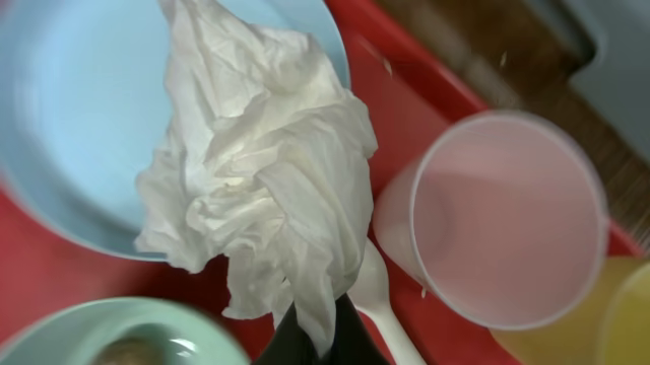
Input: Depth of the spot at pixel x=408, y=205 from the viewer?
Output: I'd say 110 millimetres.
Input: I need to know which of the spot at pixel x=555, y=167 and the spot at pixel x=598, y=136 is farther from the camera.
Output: It would be the spot at pixel x=598, y=136.
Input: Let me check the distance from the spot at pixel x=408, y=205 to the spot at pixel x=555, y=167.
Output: My estimate is 64 millimetres.
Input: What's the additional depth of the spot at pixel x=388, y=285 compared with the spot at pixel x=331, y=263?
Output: About 117 millimetres further away.
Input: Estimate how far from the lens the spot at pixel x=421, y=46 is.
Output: Roughly 198 millimetres from the viewpoint.
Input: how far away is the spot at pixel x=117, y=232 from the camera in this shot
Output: 170 millimetres or so.
